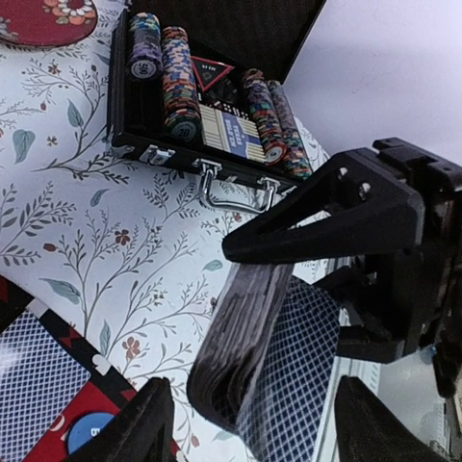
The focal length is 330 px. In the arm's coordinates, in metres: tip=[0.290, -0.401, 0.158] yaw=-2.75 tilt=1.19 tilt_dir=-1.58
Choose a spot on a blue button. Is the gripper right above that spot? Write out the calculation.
Blue button: at (88, 425)
Where the gripper would land: (254, 392)
Offset right in the picture ≈ -0.006 m
Offset up in the picture ≈ -0.025 m
Picture right, in the arm's axes = (cos(yaw), sin(yaw)) = (cos(-2.75), sin(-2.75)) = (-0.924, -0.382)
Picture up, in the arm's axes = (-sin(yaw), cos(yaw)) = (0.382, -0.924)
Move = offset right × picture right + offset up × picture up = -0.006 × (-0.924, -0.382) + (-0.025) × (0.382, -0.924) = (-0.004, 0.025) m
Goal = tip + move = (0.290, -0.401) + (-0.004, 0.025) = (0.286, -0.376) m
Distance to move = √((-0.004)² + 0.025²) = 0.025 m
Lined up (within 0.02 m)? 0.025 ≥ 0.02, so no
